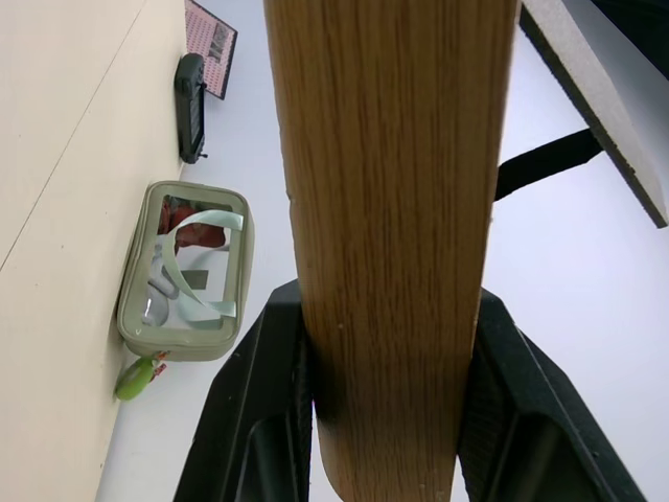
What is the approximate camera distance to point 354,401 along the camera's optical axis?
0.073 meters

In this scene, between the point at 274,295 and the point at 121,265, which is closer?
the point at 274,295

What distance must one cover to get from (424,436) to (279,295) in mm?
38

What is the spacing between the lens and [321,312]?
6.6 centimetres

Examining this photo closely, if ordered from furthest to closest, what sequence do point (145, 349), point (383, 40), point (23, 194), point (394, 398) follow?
point (145, 349)
point (23, 194)
point (394, 398)
point (383, 40)

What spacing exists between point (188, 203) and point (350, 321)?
0.537m

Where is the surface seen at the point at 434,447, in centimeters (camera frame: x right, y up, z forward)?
(2.0, -3.7, 7.7)

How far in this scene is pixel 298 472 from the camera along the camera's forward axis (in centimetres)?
6.3

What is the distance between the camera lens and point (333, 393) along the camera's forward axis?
2.88 inches

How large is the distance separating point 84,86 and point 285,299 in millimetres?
357

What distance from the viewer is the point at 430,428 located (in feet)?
0.245

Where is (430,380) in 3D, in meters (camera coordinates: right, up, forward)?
(0.017, -0.022, 0.069)

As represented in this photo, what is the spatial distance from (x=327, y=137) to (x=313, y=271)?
20 mm

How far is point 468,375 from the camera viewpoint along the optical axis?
69 mm

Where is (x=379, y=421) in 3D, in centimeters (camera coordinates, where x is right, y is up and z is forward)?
(0.9, -3.2, 7.5)

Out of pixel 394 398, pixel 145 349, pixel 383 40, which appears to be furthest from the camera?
pixel 145 349

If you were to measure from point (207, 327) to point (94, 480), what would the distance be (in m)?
0.203

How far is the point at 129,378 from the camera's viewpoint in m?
0.465

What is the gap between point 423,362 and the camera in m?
0.067

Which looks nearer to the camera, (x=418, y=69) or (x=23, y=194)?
(x=418, y=69)

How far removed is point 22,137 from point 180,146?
45.7 cm

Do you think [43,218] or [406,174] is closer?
[406,174]

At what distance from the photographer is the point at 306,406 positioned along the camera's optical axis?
6.8 centimetres
